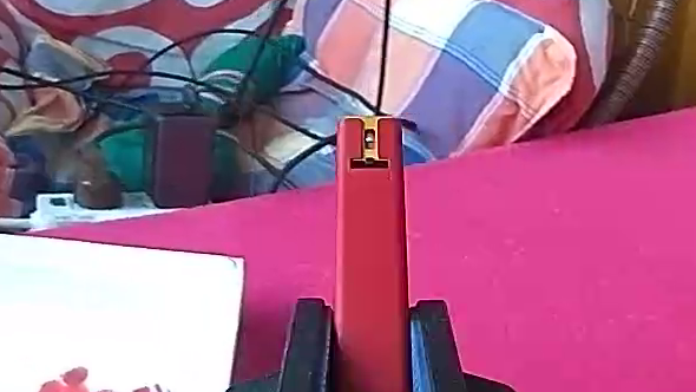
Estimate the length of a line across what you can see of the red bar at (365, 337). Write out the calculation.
Actual size ≈ 1.2 cm
Endpoints: (336, 338), (409, 336)
Apparent size = sqrt((409 - 336)^2 + (338 - 336)^2) = 73 px
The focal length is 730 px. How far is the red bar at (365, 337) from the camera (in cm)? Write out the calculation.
Depth = focal length * actual size / apparent size = 730 * 1.2 / 73 = 12.0 cm
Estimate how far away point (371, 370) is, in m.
0.111
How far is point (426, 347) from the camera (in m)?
0.107
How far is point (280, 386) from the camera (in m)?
0.099
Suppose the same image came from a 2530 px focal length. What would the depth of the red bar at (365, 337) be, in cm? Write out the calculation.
Depth = focal length * actual size / apparent size = 2530 * 1.2 / 73 = 41.6 cm
